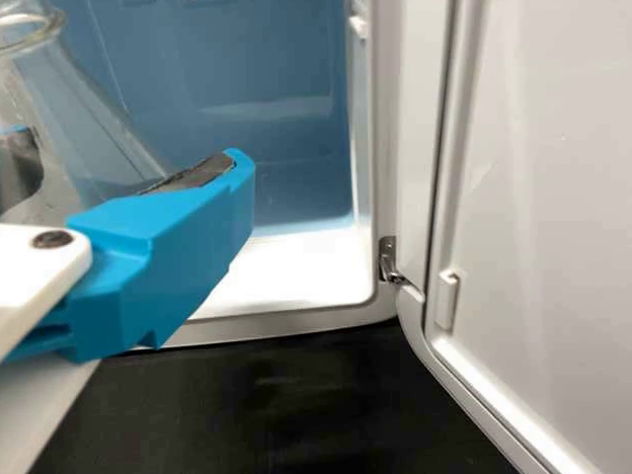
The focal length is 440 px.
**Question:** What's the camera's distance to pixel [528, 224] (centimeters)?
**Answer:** Its depth is about 16.6 cm.

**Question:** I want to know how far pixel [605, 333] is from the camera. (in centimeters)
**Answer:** Looks like 15.2 cm.

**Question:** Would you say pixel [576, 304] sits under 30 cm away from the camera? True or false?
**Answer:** true

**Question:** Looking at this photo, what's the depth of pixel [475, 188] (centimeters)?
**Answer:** Approximately 18.3 cm.

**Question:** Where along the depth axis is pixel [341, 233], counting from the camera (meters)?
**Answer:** About 0.345 m.

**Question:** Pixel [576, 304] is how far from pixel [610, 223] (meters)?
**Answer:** Just about 0.036 m.

